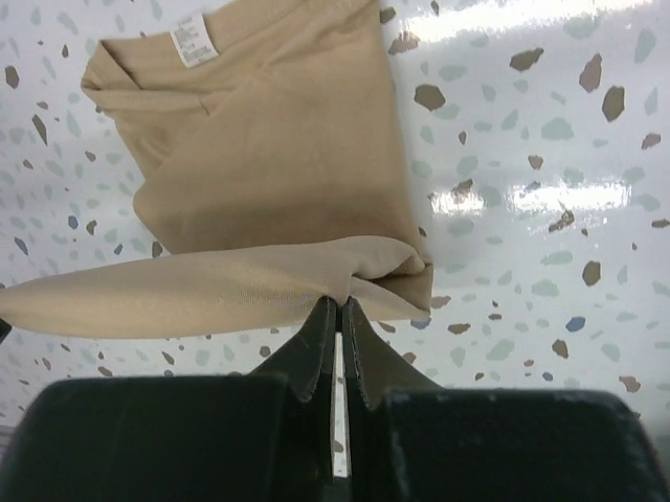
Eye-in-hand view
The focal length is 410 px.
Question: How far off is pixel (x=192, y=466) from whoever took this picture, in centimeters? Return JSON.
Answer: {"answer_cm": 3.0}

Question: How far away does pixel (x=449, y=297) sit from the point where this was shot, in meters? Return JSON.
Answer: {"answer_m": 0.341}

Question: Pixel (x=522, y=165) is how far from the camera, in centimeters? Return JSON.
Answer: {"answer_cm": 28.2}

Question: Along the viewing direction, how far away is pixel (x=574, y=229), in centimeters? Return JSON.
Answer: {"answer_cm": 29.2}

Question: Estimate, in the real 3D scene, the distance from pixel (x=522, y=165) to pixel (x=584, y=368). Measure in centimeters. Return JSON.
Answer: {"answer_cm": 18.2}

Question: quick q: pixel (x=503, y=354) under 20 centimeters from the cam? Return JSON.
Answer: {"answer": false}

